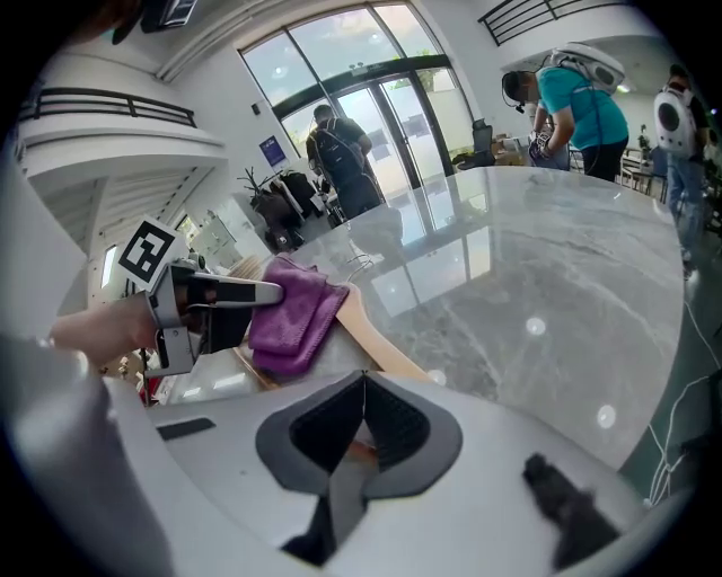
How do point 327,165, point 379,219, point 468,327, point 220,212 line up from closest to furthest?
point 468,327, point 379,219, point 327,165, point 220,212

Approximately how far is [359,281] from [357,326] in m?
0.095

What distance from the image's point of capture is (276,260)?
0.217m

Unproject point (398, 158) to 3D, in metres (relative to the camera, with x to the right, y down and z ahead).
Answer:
(0.650, -2.495, 2.775)

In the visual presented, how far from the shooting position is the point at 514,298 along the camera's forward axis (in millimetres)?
118

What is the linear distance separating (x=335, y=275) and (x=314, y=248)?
0.262 m

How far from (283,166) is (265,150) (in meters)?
0.434

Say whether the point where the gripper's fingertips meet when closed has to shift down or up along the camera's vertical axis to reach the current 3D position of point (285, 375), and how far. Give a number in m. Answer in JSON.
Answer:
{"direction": "down", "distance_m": 0.038}

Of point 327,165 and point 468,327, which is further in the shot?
point 327,165

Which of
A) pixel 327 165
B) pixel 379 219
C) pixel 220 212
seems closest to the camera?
pixel 379 219

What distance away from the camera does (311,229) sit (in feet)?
9.631

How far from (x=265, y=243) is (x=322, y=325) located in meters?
2.944

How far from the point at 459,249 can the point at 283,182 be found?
9.791 ft

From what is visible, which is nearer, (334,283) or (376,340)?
(376,340)

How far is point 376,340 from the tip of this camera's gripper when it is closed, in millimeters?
39

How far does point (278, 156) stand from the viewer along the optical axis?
2231 millimetres

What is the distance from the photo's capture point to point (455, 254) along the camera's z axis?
198 millimetres

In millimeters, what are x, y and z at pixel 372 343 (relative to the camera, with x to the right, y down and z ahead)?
(7, 47, 141)

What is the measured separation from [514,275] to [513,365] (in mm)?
92

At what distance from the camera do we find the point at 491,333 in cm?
10.9

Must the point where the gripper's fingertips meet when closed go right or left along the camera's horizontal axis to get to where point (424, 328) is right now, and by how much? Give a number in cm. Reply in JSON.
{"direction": "right", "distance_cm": 5.8}

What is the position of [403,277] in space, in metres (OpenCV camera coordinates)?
(0.047, -0.013, 0.207)

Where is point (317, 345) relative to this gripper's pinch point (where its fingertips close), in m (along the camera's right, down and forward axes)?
(-0.041, 0.005, 0.058)

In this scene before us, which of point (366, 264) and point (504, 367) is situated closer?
point (504, 367)

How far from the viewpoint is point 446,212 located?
0.306 metres

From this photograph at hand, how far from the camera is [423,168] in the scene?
290.2 centimetres

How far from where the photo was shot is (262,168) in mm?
2281
